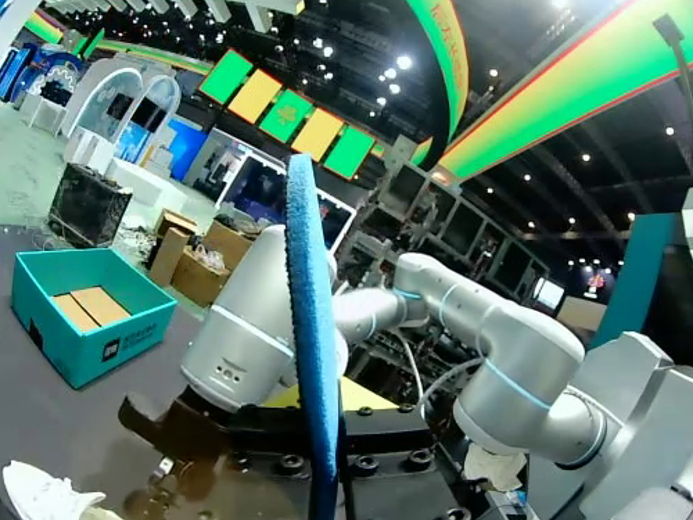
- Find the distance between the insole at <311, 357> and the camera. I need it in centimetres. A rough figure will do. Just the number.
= 7
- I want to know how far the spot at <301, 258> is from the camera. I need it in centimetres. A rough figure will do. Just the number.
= 7
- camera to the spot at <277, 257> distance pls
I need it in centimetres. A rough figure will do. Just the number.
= 28
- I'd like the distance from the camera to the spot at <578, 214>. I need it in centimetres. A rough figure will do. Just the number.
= 542
